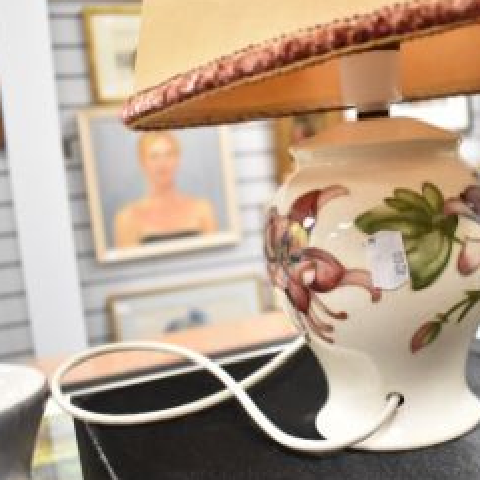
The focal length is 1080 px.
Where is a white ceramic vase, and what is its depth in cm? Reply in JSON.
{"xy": [386, 276], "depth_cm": 67.6}
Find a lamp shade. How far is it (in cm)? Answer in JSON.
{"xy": [368, 3], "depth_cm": 55.7}
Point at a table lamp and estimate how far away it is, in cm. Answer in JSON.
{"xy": [380, 175], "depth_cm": 68.3}
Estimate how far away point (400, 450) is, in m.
0.713
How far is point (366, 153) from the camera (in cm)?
69.1
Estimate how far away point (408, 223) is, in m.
0.677
